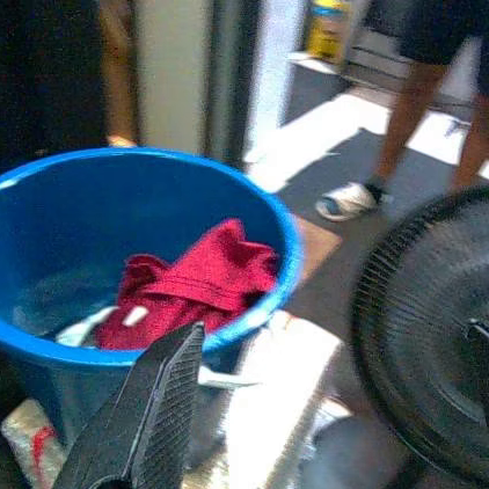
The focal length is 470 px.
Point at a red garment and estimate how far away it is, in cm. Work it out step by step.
Location: (224, 272)
Edge pixels: (109, 317), (275, 254)
Size in the image = sqrt((275 - 109)^2 + (317 - 254)^2) = 178 px
Physical size ≈ 18.6 cm
Depth = focal length * physical size / size in the image = 470 * 18.6 / 178 = 49.1 cm
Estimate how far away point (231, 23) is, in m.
1.14
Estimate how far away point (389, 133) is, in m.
1.37
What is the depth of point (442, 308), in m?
0.50
